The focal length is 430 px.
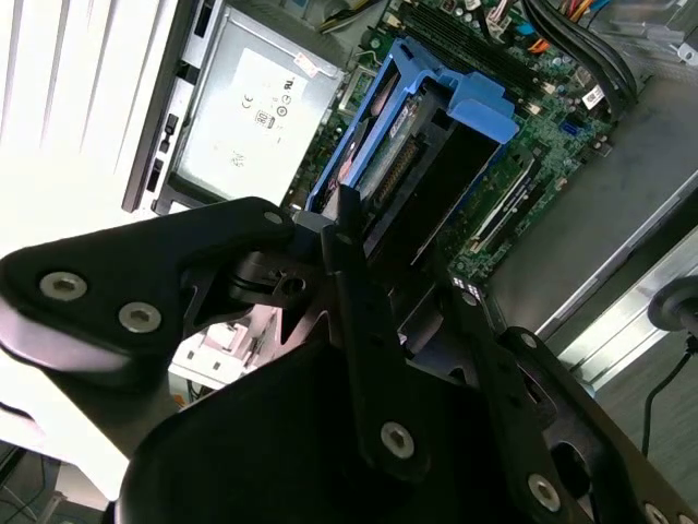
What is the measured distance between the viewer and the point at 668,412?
188.9 cm

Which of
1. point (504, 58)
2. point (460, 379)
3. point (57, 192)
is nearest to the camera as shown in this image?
point (460, 379)

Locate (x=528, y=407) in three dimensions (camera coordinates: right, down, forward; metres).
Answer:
(0.036, 0.029, 0.085)

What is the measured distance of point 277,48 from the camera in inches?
10.31

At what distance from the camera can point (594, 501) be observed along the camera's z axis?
3.37 inches

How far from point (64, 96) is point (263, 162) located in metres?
0.28

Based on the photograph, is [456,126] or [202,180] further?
[202,180]

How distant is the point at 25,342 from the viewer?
63 mm

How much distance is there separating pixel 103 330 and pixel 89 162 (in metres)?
0.49

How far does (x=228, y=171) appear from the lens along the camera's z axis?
0.30 m

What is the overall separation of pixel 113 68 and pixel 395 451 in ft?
1.57

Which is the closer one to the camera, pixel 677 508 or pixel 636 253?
pixel 677 508

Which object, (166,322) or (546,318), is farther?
(546,318)

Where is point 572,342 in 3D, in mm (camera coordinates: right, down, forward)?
(181, 67, 346)

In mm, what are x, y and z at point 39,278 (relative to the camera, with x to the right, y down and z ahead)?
(-47, 3, 66)

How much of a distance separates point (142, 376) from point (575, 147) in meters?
0.46

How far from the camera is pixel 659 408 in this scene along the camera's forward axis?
1878mm

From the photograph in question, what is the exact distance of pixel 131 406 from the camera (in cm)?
6.6

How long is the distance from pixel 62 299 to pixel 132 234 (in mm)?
21

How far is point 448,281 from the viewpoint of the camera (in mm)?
129

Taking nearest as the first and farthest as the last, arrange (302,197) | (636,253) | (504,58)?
1. (636,253)
2. (504,58)
3. (302,197)

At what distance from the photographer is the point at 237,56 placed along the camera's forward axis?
0.27 metres

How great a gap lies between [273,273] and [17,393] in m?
0.05
